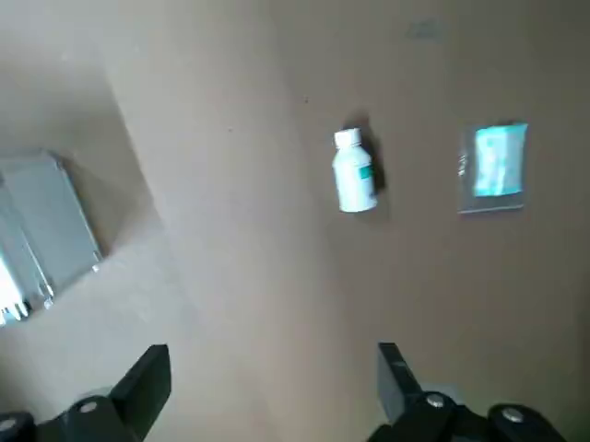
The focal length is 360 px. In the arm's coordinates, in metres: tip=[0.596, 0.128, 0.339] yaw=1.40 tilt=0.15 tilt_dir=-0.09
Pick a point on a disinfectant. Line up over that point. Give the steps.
Disinfectant: at (352, 173)
Going straight down, the gripper lands at: (287, 197)
Offset right in the image ≈ 0.081 m
Offset up in the image ≈ 0.036 m
Image right, in the arm's axes = (cos(yaw), sin(yaw)) = (cos(1.40), sin(1.40)) = (0.170, 0.985)
Image up, in the arm's axes = (-sin(yaw), cos(yaw)) = (-0.985, 0.170)
Move = offset right * image right + offset up * image up = 0.081 * (0.170, 0.985) + 0.036 * (-0.985, 0.170) = (-0.022, 0.086) m
New position = tip + move = (0.596, 0.128) + (-0.022, 0.086) = (0.574, 0.214) m
Distance to move = sqrt((-0.022)^2 + 0.086^2) = 0.089 m
Lined up before moving (within 0.02 m)? 0.089 >= 0.02, so no
